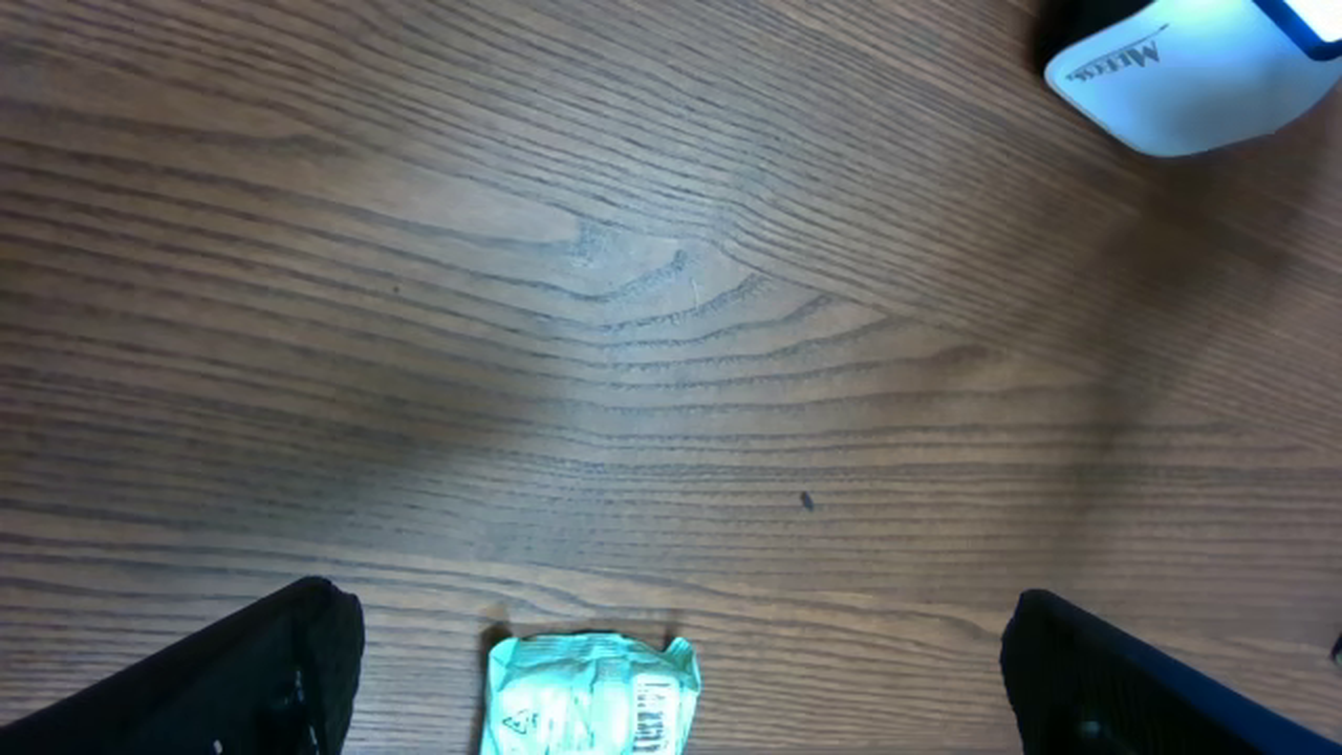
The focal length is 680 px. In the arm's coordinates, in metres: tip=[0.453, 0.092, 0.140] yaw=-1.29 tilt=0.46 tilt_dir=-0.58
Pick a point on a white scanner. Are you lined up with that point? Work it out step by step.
White scanner: at (1189, 74)
Going straight down, the gripper lands at: (519, 410)
Gap right in the image: about 0.239 m
Gap up in the image: about 0.122 m
Image right, in the arm's axes = (cos(yaw), sin(yaw)) = (cos(-1.29), sin(-1.29)) = (0.277, -0.961)
Image up, in the arm's axes = (-sin(yaw), cos(yaw)) = (0.961, 0.277)
Move = gap right * image right + gap up * image up = 0.239 * (0.277, -0.961) + 0.122 * (0.961, 0.277) = (0.183, -0.196) m
Target = tip + move = (0.453, 0.092) + (0.183, -0.196) = (0.636, -0.104) m
Length of the move = sqrt(0.183^2 + (-0.196)^2) = 0.268 m
Lined up (within 0.02 m)? 0.268 >= 0.02, so no
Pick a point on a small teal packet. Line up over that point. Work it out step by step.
Small teal packet: at (590, 695)
Going straight down, the gripper lands at: (519, 410)
Gap right in the image: about 0.019 m
Gap up in the image: about -0.099 m
Image right, in the arm's axes = (cos(yaw), sin(yaw)) = (cos(-1.29), sin(-1.29)) = (0.277, -0.961)
Image up, in the arm's axes = (-sin(yaw), cos(yaw)) = (0.961, 0.277)
Move = gap right * image right + gap up * image up = 0.019 * (0.277, -0.961) + (-0.099) * (0.961, 0.277) = (-0.090, -0.046) m
Target = tip + move = (0.453, 0.092) + (-0.090, -0.046) = (0.363, 0.046) m
Length of the move = sqrt((-0.090)^2 + (-0.046)^2) = 0.101 m
Lined up before moving (within 0.02 m)? 0.101 >= 0.02, so no
